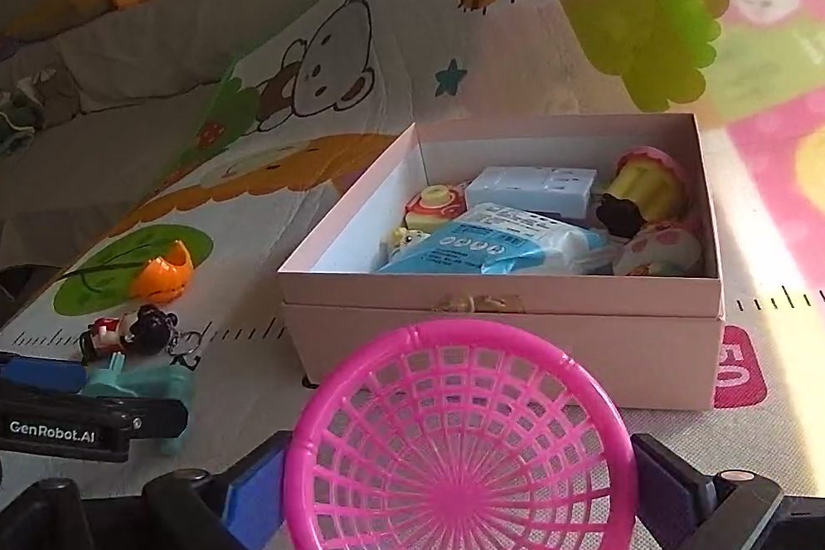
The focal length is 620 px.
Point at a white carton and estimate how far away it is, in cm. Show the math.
Location: (532, 187)
Edges: (466, 184), (592, 198)
Size in the image = √((592 - 466)² + (198 - 184)²) = 127 px
Actual size ≈ 8.1 cm
Depth = focal length · actual size / size in the image = 620 · 8.1 / 127 = 39.5 cm
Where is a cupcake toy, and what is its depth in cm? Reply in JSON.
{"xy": [644, 179], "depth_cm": 35.1}
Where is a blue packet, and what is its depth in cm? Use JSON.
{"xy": [495, 250], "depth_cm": 30.4}
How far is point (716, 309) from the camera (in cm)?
22.4
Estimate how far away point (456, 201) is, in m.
0.412
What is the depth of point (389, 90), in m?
0.720
